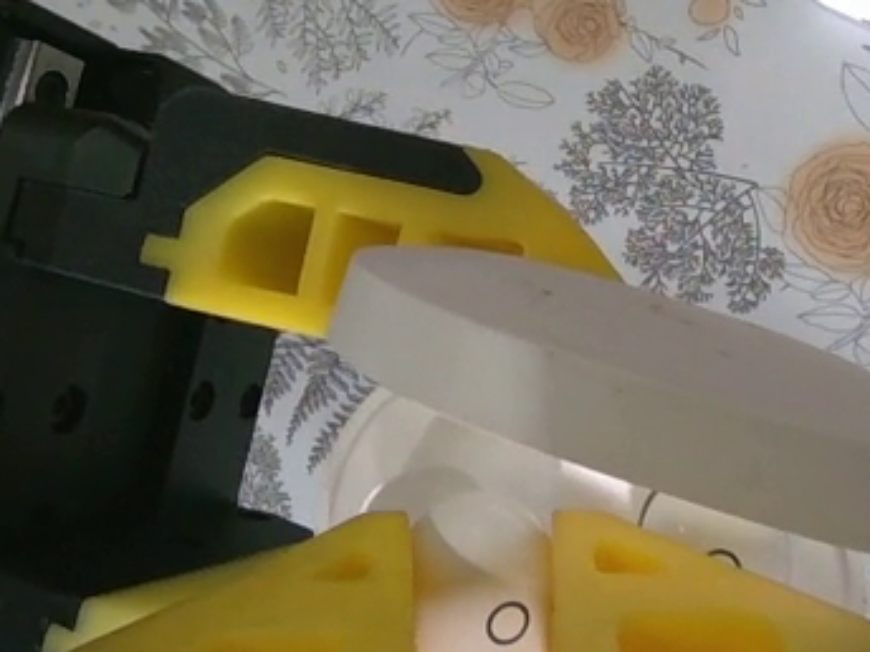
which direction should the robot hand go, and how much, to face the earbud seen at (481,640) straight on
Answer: Right 0.0 centimeters, down 0.7 centimeters.
